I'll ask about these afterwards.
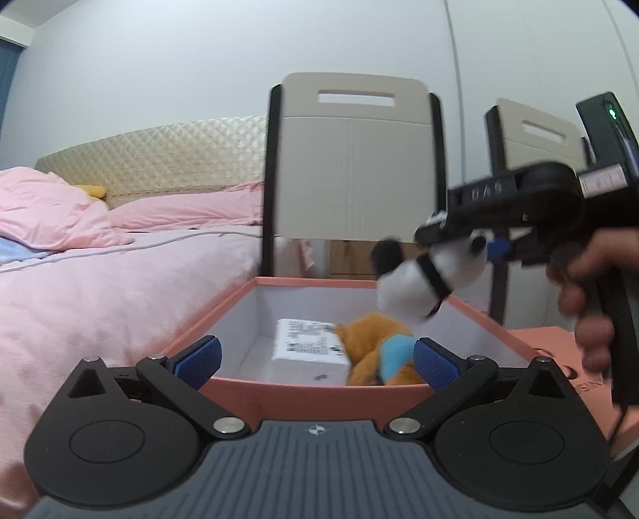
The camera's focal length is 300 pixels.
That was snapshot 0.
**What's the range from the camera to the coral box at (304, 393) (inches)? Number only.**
6.5

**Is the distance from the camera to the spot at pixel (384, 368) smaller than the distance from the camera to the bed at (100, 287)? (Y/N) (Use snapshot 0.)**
N.

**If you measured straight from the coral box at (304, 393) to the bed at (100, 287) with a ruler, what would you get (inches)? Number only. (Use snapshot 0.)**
7.7

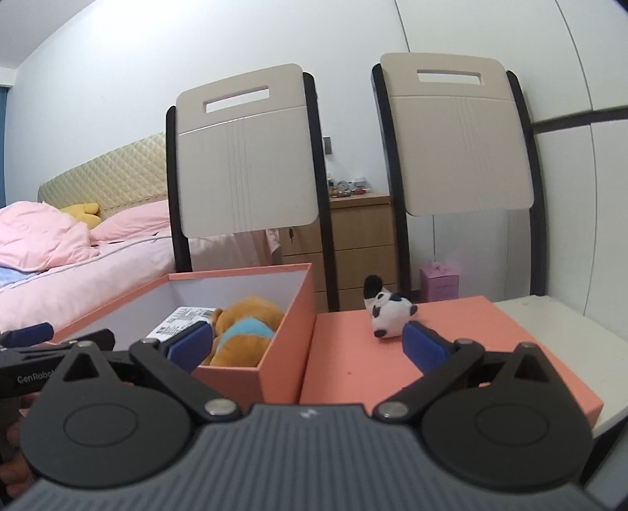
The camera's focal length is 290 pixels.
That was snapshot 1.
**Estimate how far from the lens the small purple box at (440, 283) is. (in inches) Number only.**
43.6

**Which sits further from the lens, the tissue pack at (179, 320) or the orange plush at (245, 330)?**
tissue pack

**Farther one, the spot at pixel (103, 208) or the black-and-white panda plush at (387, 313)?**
spot at pixel (103, 208)

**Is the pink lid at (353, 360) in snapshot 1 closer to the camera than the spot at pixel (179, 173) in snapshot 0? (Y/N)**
Y.

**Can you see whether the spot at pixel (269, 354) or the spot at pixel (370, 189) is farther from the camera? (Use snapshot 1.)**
spot at pixel (370, 189)

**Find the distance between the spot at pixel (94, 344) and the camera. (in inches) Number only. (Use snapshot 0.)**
6.0

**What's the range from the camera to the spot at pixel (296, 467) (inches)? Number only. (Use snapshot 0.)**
1.8

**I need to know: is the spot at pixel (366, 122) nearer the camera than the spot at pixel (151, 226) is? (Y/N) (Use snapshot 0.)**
Y.

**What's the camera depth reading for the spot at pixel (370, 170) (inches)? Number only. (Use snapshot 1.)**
53.0

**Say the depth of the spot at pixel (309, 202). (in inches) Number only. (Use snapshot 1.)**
21.2

